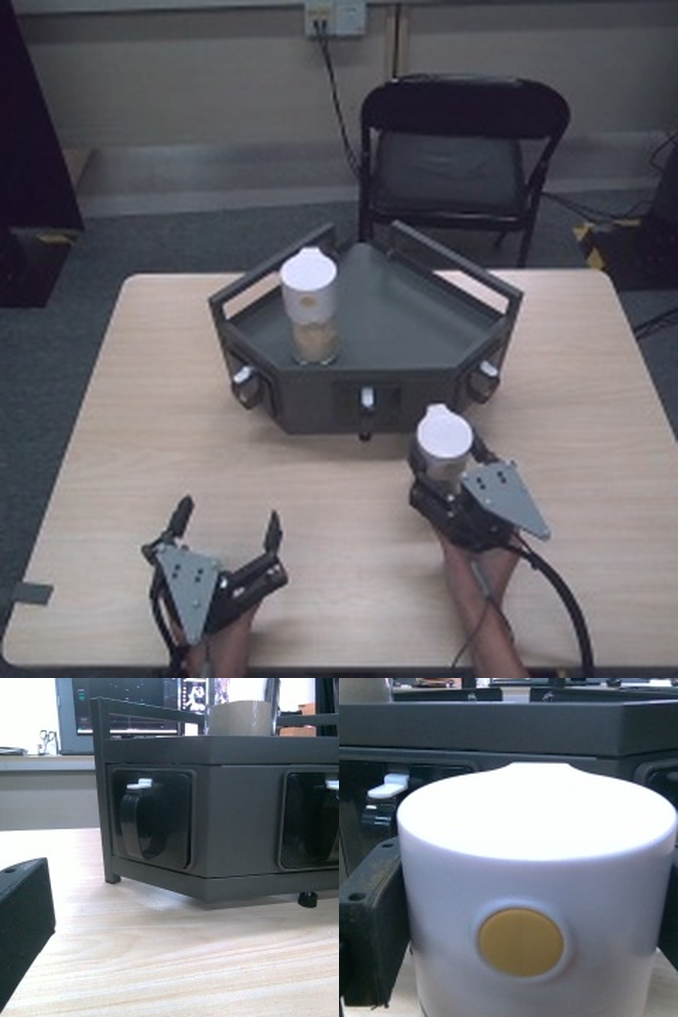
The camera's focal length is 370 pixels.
farther from viewpoint the white-capped jar located at 536,913 vs the surface at 487,764 - the surface at 487,764
closest between the surface at 635,826 and the surface at 428,764 - the surface at 635,826
the surface at 509,915 z-depth - 6 centimeters
the surface at 599,994 depth - 7 centimeters
the surface at 464,878 z distance from camera - 7 centimeters
